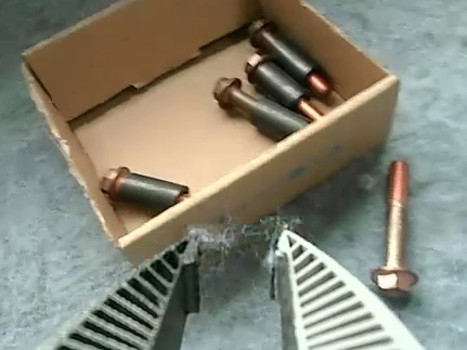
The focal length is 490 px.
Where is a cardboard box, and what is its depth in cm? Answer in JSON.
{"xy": [122, 80], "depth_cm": 31.5}
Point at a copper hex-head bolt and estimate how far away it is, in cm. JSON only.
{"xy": [392, 277], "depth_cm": 21.6}
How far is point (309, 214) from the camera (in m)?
0.26
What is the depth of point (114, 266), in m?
0.26
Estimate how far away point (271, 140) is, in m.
0.28
